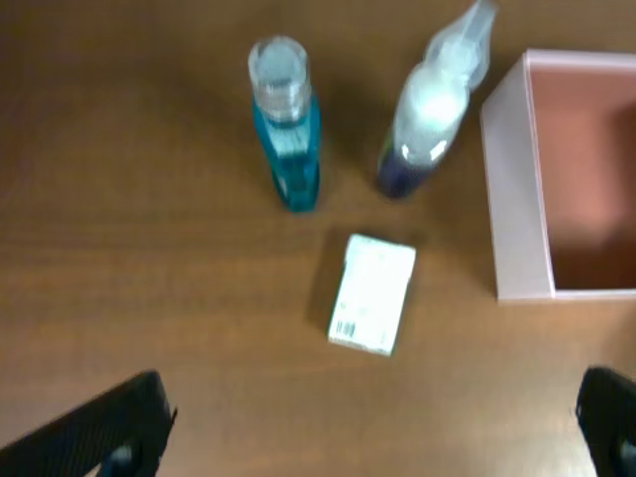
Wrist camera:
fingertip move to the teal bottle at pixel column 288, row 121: Left 50 mm, up 27 mm, forward 170 mm.
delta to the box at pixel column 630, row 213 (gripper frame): Right 249 mm, down 93 mm, forward 324 mm.
